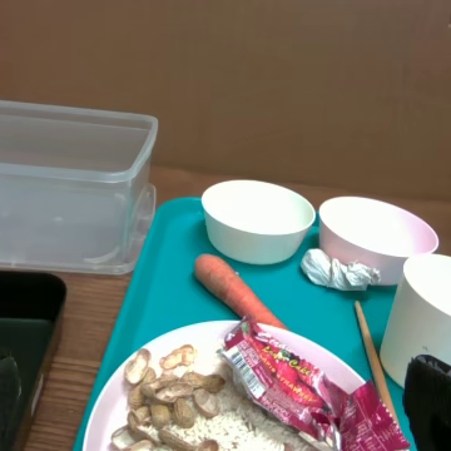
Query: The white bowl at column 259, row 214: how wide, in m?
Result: approx. 0.112 m
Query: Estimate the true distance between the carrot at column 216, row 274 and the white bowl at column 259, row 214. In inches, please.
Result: approx. 5.3 in
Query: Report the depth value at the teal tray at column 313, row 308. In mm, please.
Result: approx. 366 mm
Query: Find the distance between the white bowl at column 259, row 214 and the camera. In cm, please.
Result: approx. 46.8 cm
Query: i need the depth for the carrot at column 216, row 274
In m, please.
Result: approx. 0.356 m
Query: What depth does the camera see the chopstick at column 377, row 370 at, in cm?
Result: approx. 30.5 cm
